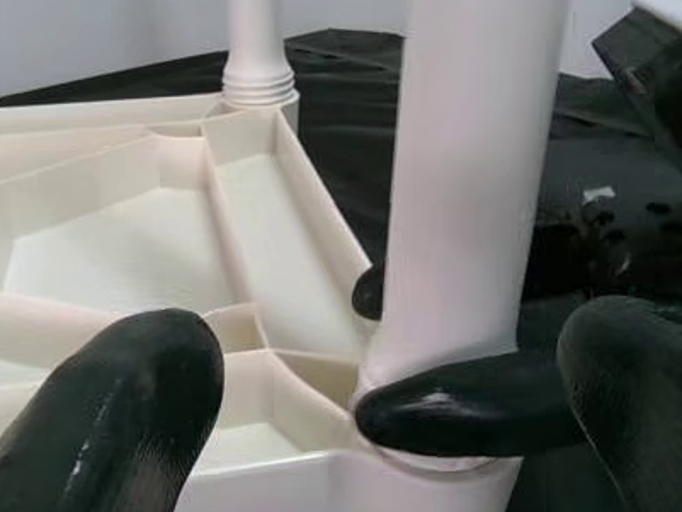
Operator: At what distance from the camera does the spot at pixel [599, 266] appear? No need to be exact. Say it as you would aloud.
Robot: eight inches
Operator: Where along the depth axis is the spot at pixel [184, 204], counting from the camera? No need to be exact. Say it as you would aloud.
Robot: fifteen inches
Operator: Which is at less depth: the spot at pixel [599, 204] or the spot at pixel [642, 94]?
Robot: the spot at pixel [642, 94]
